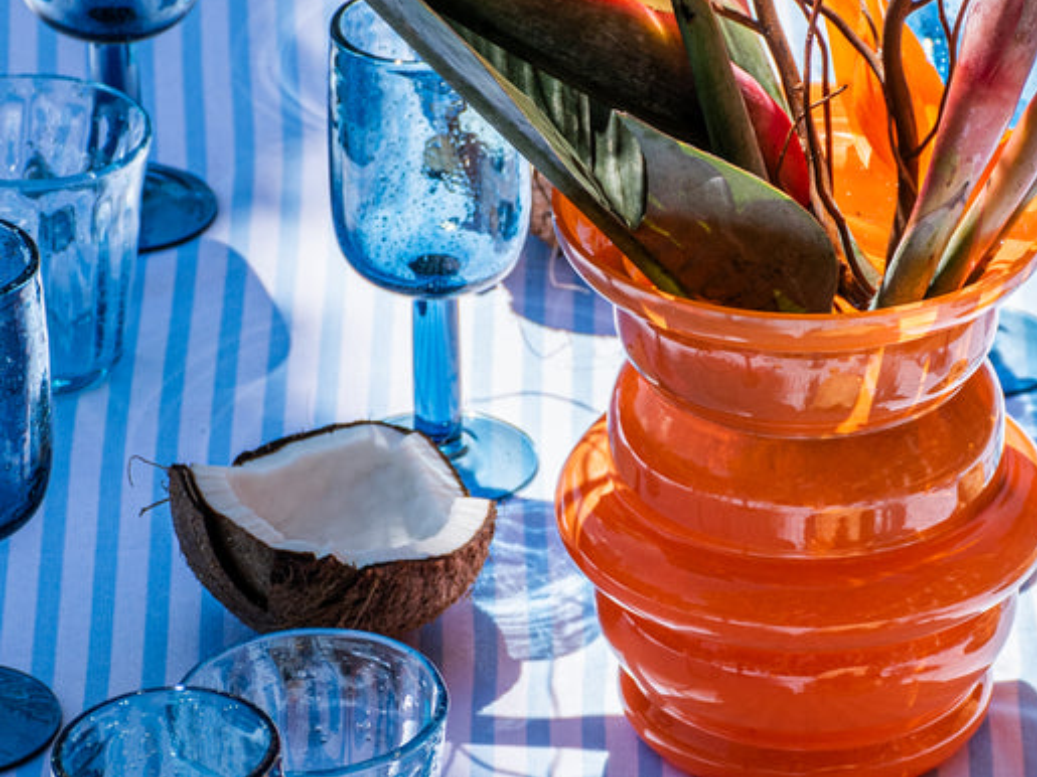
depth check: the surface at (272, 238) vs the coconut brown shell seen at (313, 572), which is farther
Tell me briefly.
Probably the surface at (272, 238).
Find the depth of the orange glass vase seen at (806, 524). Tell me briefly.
144 cm from the camera.
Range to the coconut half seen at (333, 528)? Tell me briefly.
Depth: 155 cm.
